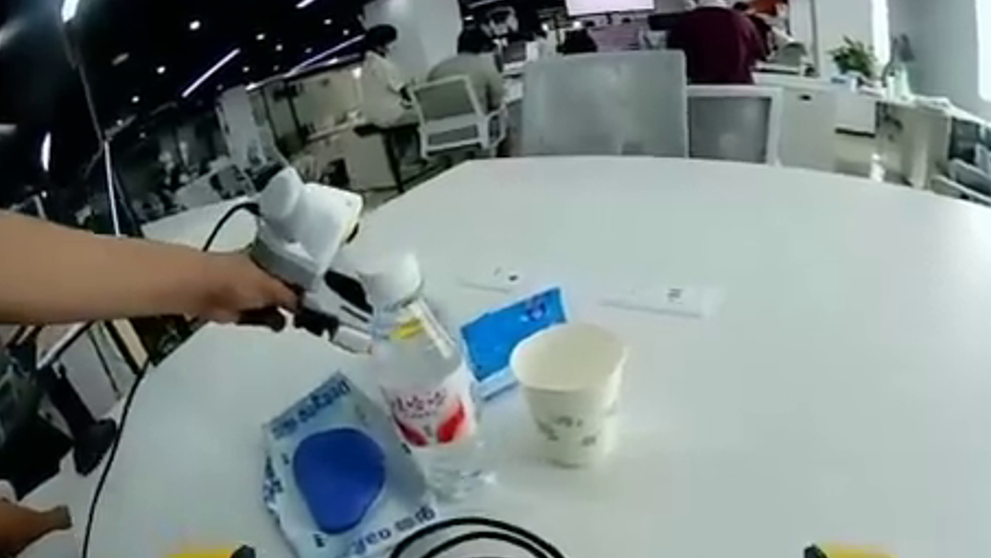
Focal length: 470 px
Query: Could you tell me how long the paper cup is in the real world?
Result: Roughly 9.5 cm.
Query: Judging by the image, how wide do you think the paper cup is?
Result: I'd say 6.4 cm.
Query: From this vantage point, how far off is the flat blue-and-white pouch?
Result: About 34.1 cm.
